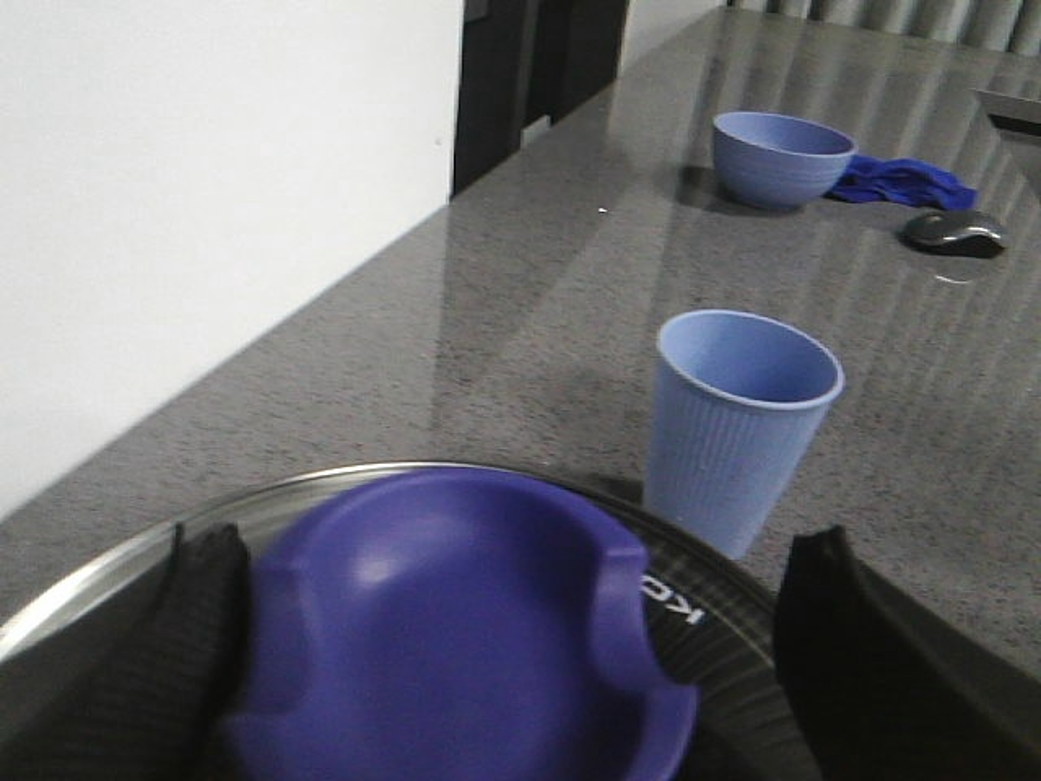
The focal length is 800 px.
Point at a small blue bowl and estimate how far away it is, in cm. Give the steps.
Location: (778, 161)
Opposite edges: (712, 154), (845, 169)
Size in the image = sqrt((845 - 712)**2 + (169 - 154)**2) = 134 px
Real size ~ 13.1 cm
Depth = focal length * real size / size in the image = 800 * 13.1 / 134 = 78.2 cm
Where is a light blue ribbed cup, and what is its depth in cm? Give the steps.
Location: (736, 431)
Opposite edges: (655, 381), (798, 463)
Size in the image = sqrt((798 - 655)**2 + (463 - 381)**2) = 165 px
Real size ~ 7.2 cm
Depth = focal length * real size / size in the image = 800 * 7.2 / 165 = 34.9 cm
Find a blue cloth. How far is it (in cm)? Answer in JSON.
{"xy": [913, 183], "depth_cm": 92.0}
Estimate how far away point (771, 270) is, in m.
0.72
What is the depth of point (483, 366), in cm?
53.0
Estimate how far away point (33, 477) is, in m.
0.37
